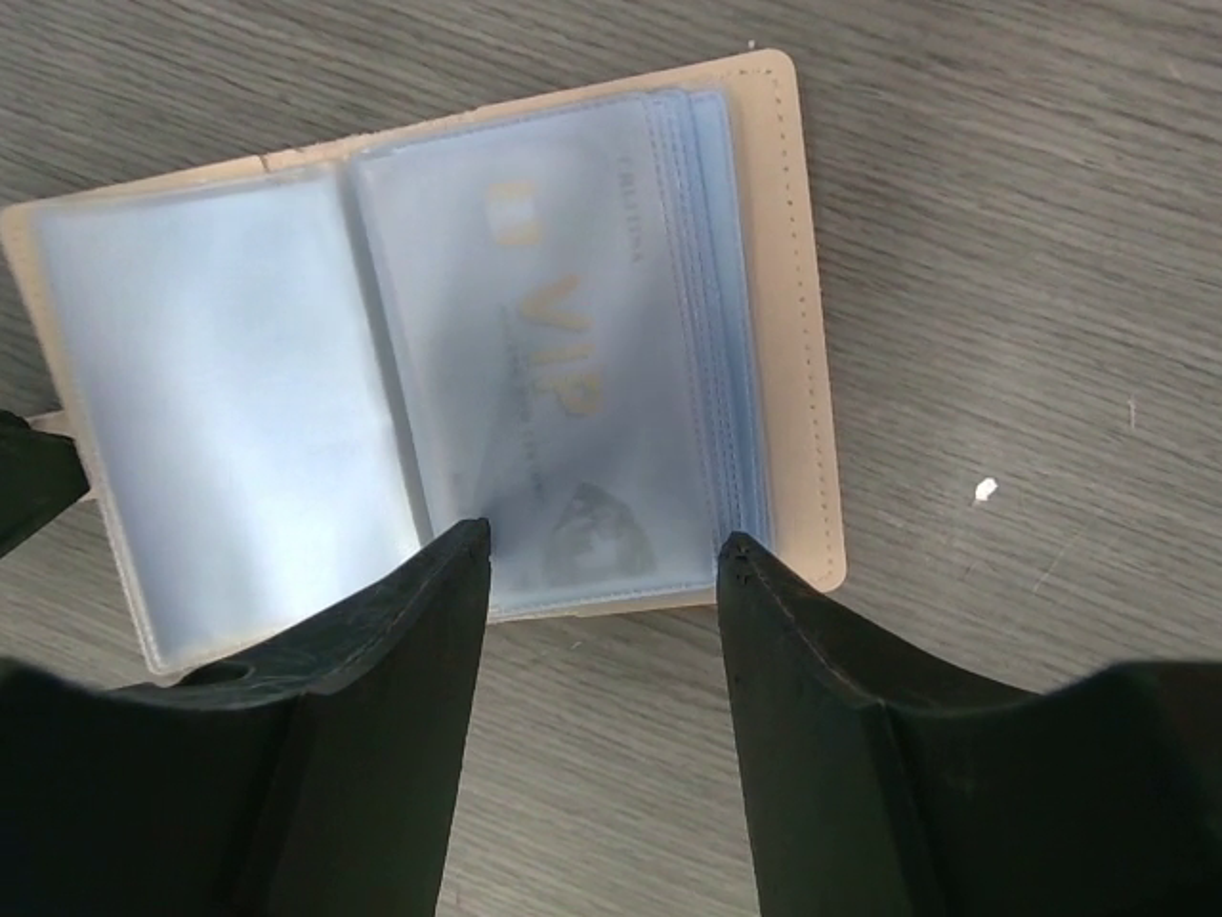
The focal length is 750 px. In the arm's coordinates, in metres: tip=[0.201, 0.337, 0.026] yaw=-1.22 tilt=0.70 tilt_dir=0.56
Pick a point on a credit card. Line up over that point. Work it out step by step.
Credit card: at (558, 392)
Spot straight below the gripper: (601, 544)
Gap right in the image: about -0.008 m
Gap up in the image: about 0.031 m
Image right, in the arm's axes = (cos(yaw), sin(yaw)) = (cos(-1.22), sin(-1.22)) = (0.344, -0.939)
Image up, in the arm's axes = (-sin(yaw), cos(yaw)) = (0.939, 0.344)
Move = gap right * image right + gap up * image up = -0.008 * (0.344, -0.939) + 0.031 * (0.939, 0.344) = (0.026, 0.018) m
Target = tip + move = (0.201, 0.337) + (0.026, 0.018) = (0.227, 0.355) m
Distance to move = sqrt(0.026^2 + 0.018^2) = 0.032 m
Lined up before the move (within 0.02 m)? 0.032 >= 0.02, so no
